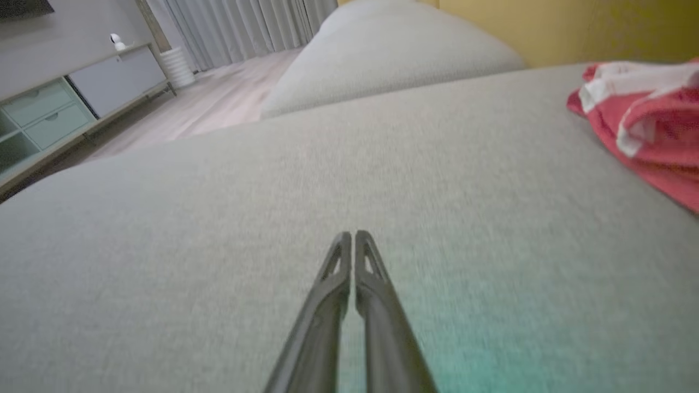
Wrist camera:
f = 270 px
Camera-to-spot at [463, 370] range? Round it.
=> It's about 4 in away.
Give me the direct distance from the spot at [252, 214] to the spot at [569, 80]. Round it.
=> Close to 14 in.
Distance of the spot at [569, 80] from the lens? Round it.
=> Somewhere near 11 in.
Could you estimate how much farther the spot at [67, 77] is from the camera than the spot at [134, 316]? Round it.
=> Something like 59 in.
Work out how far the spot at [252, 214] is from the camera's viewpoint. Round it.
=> That's 8 in.
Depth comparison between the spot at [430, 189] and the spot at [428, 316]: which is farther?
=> I'd go with the spot at [430, 189].
